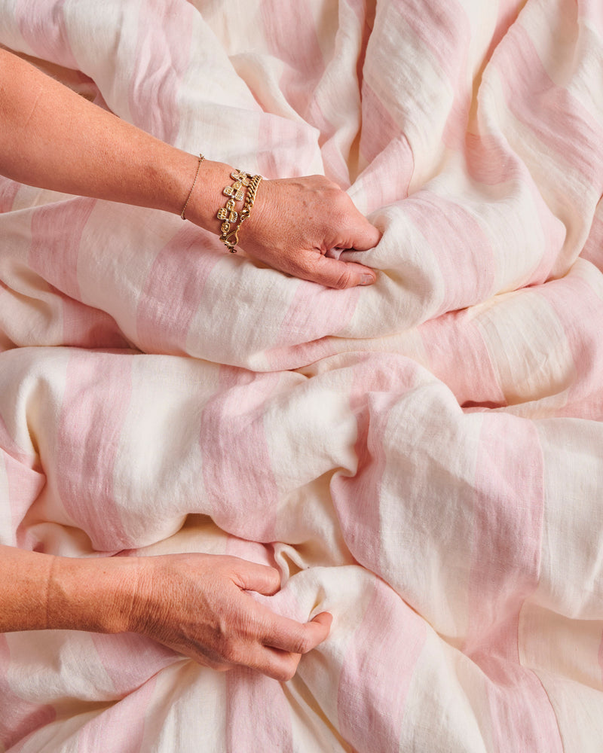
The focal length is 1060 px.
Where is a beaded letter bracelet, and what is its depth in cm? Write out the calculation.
Pixel: (230, 210)
Edge pixels: (226, 247), (246, 172)
Size in the image = sqrt((246 - 226)^2 + (247 - 172)^2) = 78 px
Actual size ≈ 6.2 cm
Depth = focal length * actual size / size in the image = 1060 * 6.2 / 78 = 84.3 cm
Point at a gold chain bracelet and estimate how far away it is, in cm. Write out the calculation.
Pixel: (192, 187)
Edge pixels: (182, 217), (202, 154)
Size in the image = sqrt((202 - 182)^2 + (217 - 154)^2) = 66 px
Actual size ≈ 5.4 cm
Depth = focal length * actual size / size in the image = 1060 * 5.4 / 66 = 86.7 cm
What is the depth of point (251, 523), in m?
0.86
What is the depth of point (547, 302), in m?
0.87
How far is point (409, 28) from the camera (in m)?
0.93
